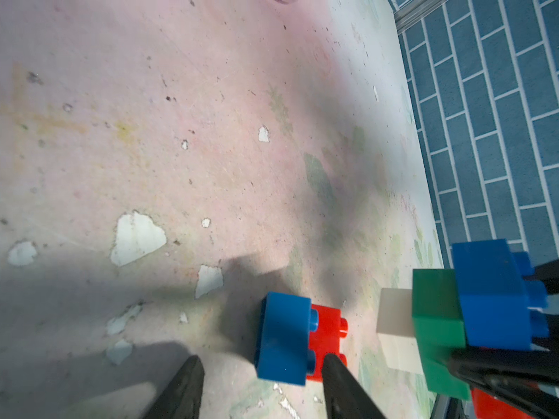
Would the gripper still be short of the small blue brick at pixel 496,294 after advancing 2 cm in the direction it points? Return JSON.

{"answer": false}

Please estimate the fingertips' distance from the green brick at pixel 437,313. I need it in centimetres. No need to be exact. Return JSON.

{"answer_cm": 8}

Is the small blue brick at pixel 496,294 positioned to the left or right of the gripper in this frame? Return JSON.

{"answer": "right"}

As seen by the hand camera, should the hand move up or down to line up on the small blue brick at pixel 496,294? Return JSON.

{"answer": "up"}

